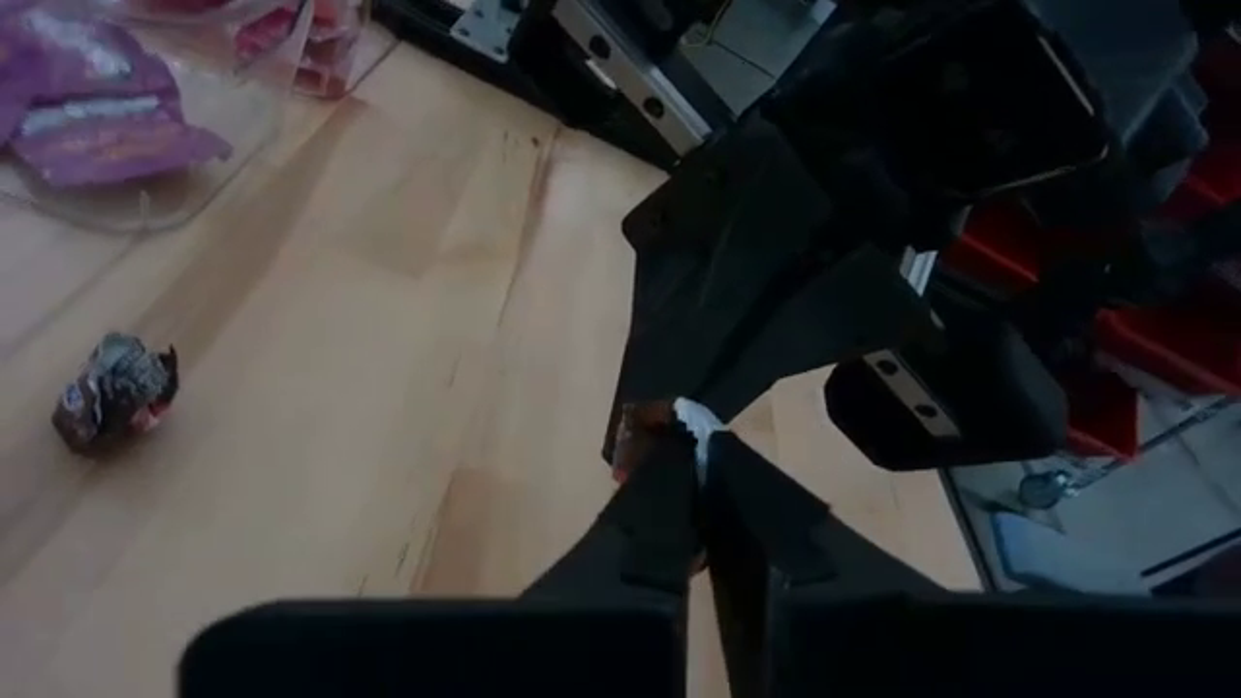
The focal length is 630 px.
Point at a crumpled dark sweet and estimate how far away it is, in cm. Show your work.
Position in the image: (117, 388)
Opposite edges: (78, 452), (151, 350)
Size in the image = sqrt((151 - 78)^2 + (452 - 350)^2) = 125 px
Real size ≈ 4.0 cm
Depth = focal length * real size / size in the image = 630 * 4.0 / 125 = 20.2 cm
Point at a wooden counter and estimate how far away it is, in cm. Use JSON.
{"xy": [388, 369], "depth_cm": 29.1}
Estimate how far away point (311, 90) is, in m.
0.400
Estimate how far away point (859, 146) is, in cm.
15.2
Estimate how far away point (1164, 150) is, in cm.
13.7
